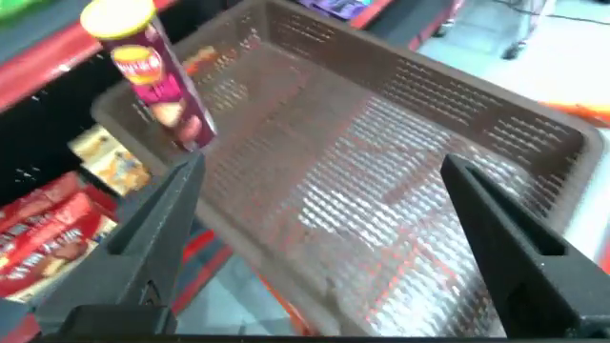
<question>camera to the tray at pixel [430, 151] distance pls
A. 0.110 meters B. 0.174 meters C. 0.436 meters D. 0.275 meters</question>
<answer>C</answer>
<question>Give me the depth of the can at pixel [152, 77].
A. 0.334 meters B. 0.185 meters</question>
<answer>A</answer>
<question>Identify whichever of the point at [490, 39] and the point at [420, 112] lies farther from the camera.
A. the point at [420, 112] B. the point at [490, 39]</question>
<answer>B</answer>
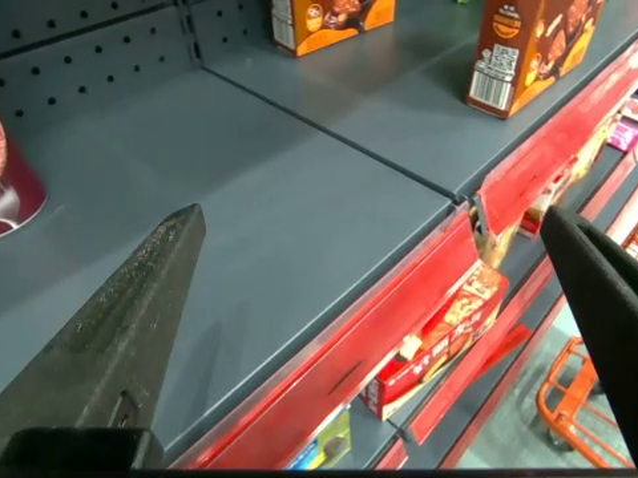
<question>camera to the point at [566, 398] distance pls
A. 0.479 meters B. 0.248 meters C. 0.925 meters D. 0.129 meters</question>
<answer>C</answer>
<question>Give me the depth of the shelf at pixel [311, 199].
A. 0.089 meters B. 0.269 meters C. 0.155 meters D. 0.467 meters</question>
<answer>B</answer>
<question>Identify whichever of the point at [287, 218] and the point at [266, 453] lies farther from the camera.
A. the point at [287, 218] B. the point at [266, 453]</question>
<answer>A</answer>
